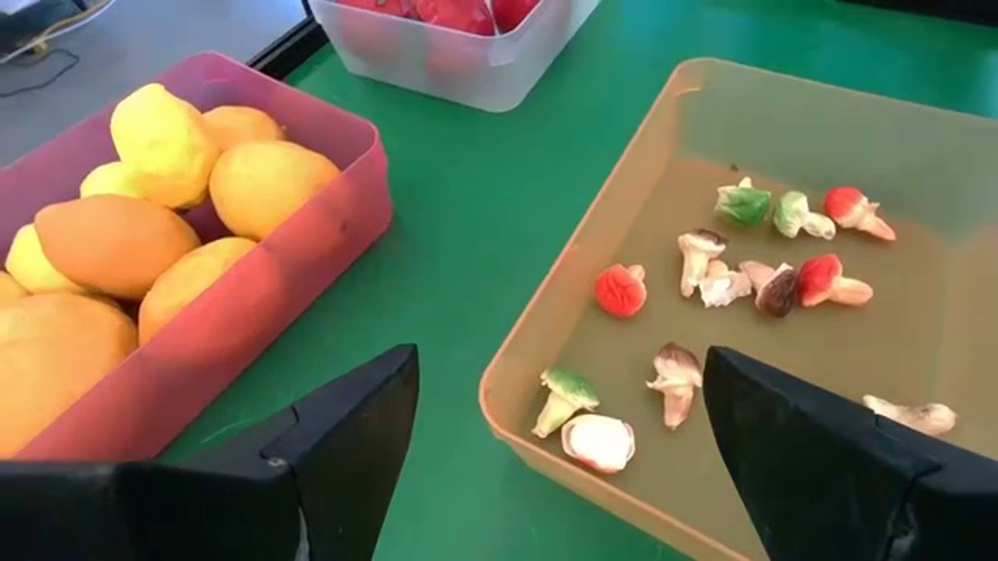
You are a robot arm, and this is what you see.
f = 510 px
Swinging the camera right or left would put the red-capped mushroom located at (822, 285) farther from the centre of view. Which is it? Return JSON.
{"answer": "left"}
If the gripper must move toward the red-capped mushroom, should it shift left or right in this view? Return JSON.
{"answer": "right"}
